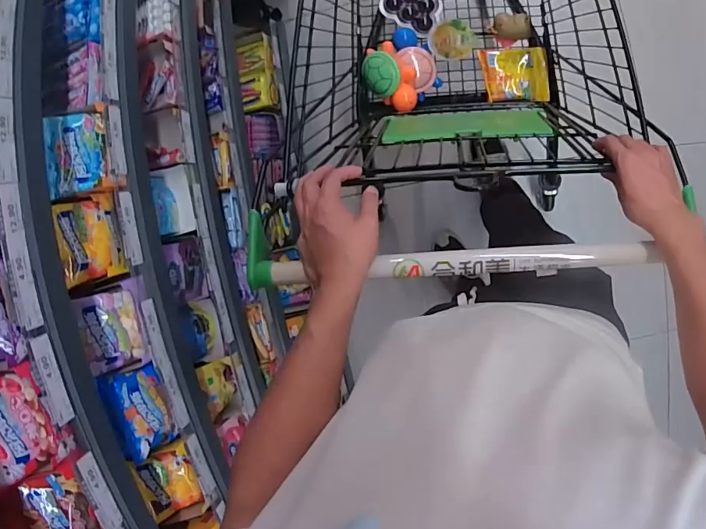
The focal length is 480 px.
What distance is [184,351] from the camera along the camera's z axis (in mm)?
720

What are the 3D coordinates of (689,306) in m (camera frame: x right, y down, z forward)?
(0.316, 0.039, 0.373)

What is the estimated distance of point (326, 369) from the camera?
44.1 centimetres

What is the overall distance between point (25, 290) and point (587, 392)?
54.7 cm

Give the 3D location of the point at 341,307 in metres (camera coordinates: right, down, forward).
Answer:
(-0.011, 0.041, 0.461)

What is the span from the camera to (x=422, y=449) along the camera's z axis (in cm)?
27.1

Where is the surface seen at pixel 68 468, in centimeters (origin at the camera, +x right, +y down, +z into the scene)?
(-34.4, 22.8, 45.2)

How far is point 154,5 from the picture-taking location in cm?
76.0

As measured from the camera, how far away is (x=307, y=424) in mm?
413

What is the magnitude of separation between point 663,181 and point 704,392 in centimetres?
22.5

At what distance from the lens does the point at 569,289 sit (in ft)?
2.02

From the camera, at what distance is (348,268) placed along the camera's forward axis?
465 millimetres

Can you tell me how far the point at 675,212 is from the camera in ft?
1.32

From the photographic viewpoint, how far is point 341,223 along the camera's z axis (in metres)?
0.48
